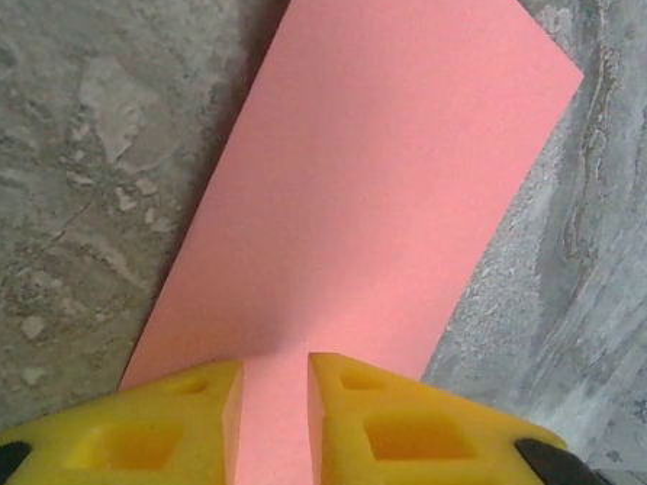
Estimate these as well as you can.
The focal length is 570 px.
- Teleop check — nudging the hand 3.5 cm forward, would it still be short of the paper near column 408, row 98?
- Nope.
- wrist camera vertical offset from the gripper's centerline to the paper
Answer in cm.
- Offset is 4.3 cm up.
- Identify whether the paper is left or right of the gripper in the image.
- Right!
